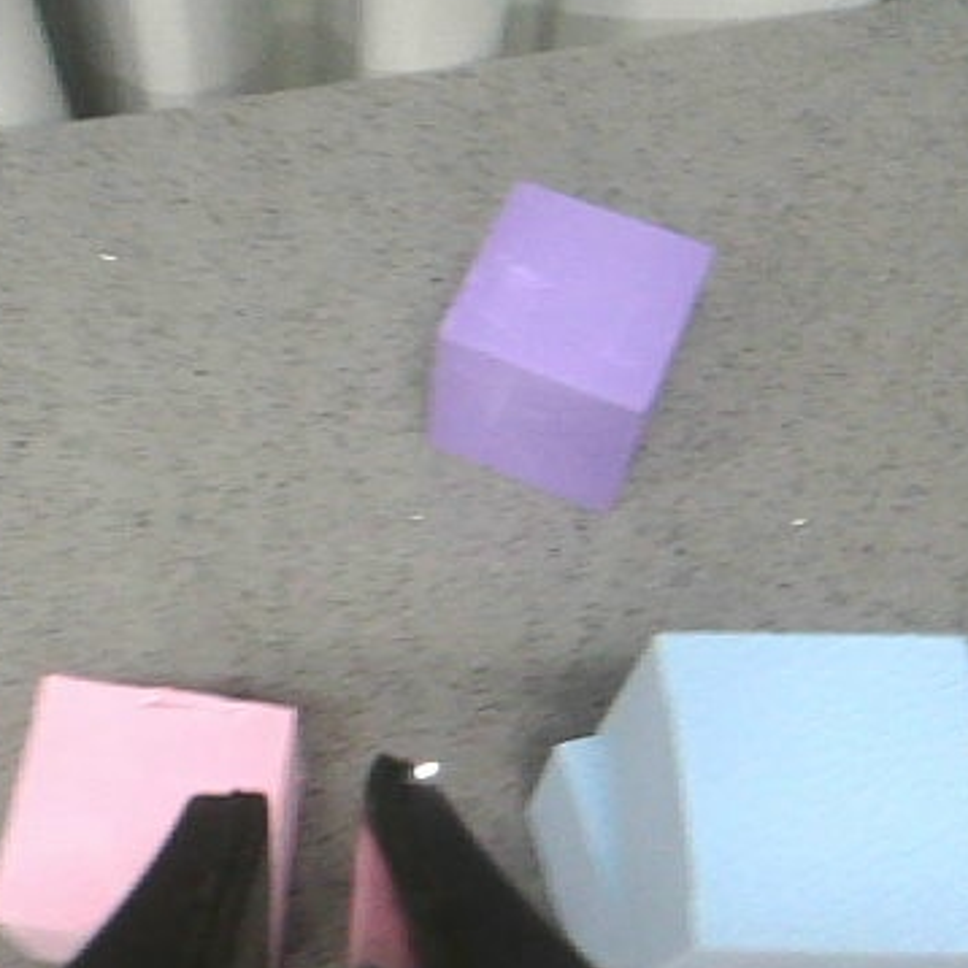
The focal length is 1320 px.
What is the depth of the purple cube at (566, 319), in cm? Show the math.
True size ≈ 7.9 cm
Endpoints: (506, 472), (608, 213)
Size in the image = √((608 − 506)² + (472 − 213)²) = 278 px
Distance = focal length × true size ÷ size in the image = 1320 × 7.9 ÷ 278 = 37.5 cm
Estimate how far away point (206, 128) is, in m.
0.47
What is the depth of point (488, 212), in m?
0.45
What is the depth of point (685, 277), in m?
0.36
